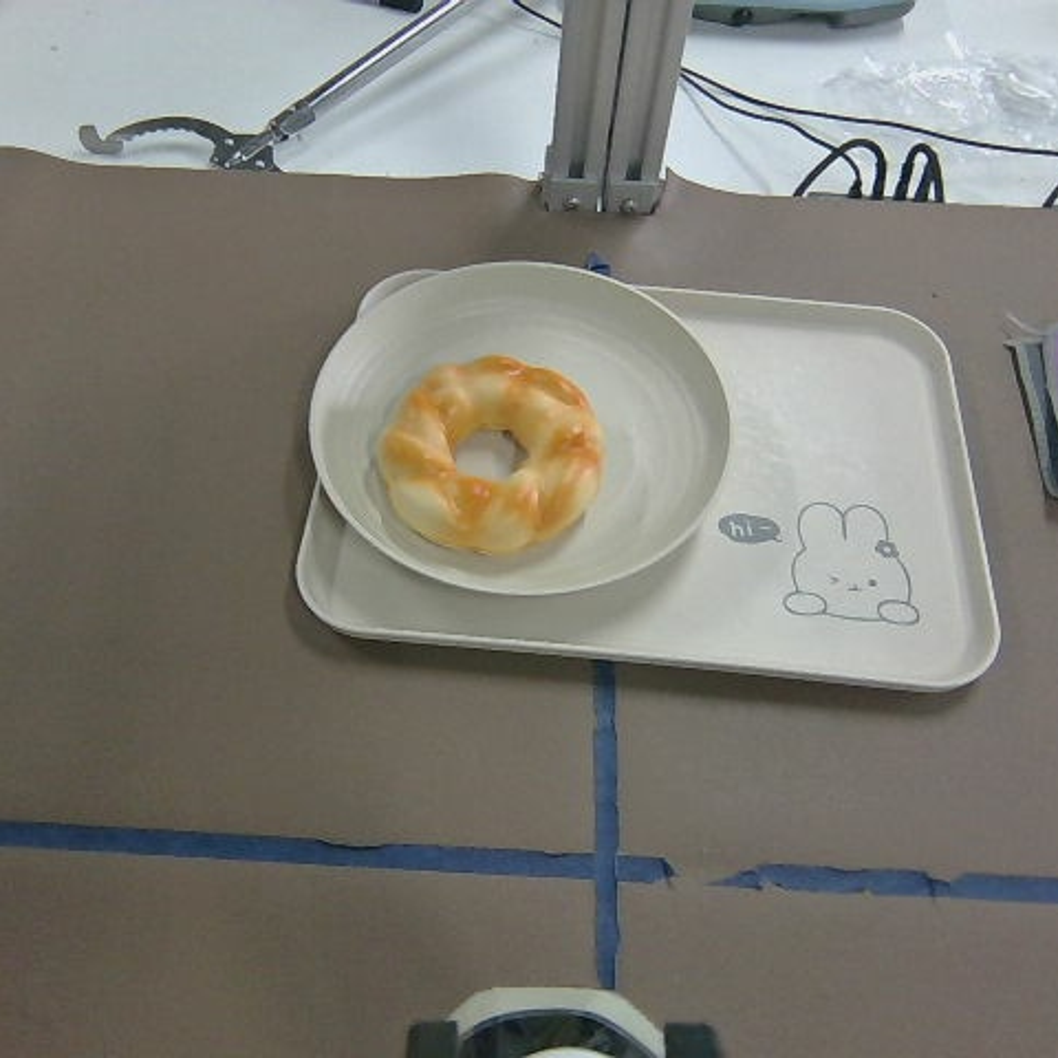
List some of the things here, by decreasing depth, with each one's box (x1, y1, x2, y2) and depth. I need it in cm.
- white plate: [309, 262, 730, 595]; 51.2 cm
- white tray: [295, 289, 998, 690]; 47.8 cm
- bread ring: [377, 355, 604, 555]; 47.2 cm

